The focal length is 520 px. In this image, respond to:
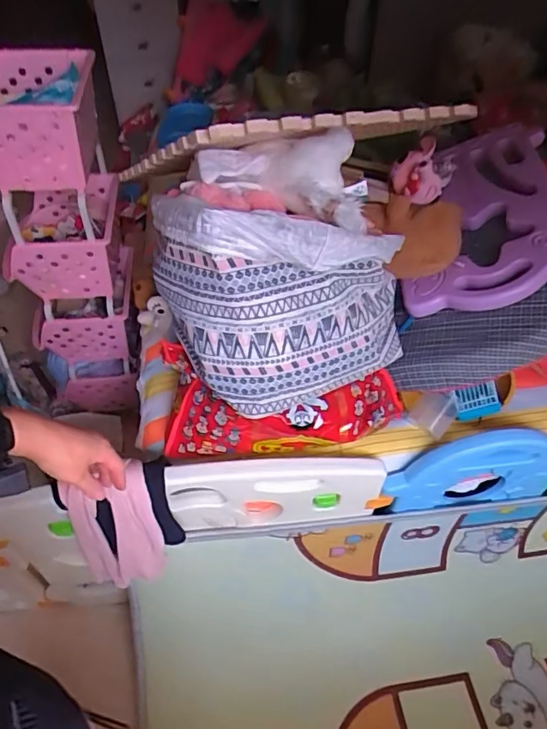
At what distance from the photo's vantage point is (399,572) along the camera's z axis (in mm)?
1247

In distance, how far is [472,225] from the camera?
1101 millimetres

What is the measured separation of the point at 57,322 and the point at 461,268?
3.215ft

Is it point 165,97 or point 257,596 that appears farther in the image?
point 165,97

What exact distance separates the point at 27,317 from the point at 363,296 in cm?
149.4

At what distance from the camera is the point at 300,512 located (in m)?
1.041

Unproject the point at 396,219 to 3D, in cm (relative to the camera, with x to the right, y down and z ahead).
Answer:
(23.2, -27.4, 97.5)

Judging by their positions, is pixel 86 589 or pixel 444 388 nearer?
pixel 444 388

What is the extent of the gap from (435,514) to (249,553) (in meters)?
0.466

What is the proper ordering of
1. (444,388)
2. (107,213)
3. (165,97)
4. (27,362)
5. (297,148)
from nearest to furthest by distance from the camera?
(297,148) → (444,388) → (107,213) → (27,362) → (165,97)

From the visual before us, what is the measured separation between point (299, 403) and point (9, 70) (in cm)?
94.7

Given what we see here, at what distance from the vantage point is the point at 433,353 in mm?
953

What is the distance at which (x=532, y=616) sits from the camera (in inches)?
50.34

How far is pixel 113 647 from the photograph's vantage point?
1215 mm

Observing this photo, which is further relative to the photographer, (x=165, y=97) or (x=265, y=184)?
(x=165, y=97)

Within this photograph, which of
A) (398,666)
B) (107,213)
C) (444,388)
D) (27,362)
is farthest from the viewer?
(27,362)

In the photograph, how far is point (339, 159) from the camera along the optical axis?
0.771 meters

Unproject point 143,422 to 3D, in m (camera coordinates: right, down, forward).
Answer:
(-0.272, 0.121, 1.082)

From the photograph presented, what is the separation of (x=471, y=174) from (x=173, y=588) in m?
1.214

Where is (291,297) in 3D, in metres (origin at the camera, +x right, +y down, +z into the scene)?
(0.026, -0.100, 0.772)

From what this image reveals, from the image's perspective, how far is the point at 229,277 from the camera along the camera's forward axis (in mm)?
727

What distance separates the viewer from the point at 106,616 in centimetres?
126.1

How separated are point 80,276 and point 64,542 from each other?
1.970 feet
